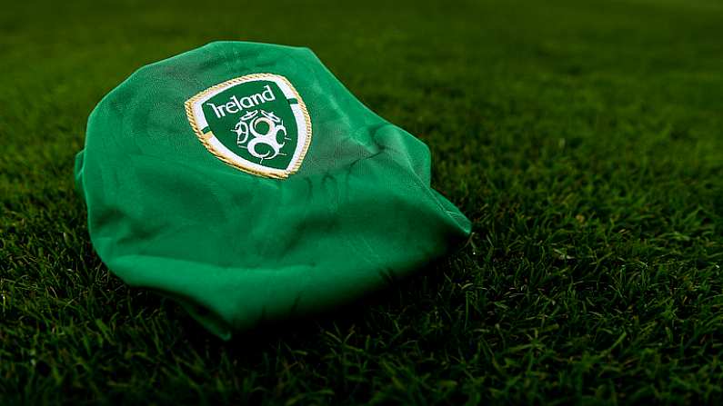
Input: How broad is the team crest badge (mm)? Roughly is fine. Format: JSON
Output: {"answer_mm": 84}
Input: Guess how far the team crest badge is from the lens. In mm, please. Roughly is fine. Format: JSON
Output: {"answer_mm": 391}
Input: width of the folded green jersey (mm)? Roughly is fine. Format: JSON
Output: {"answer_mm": 236}
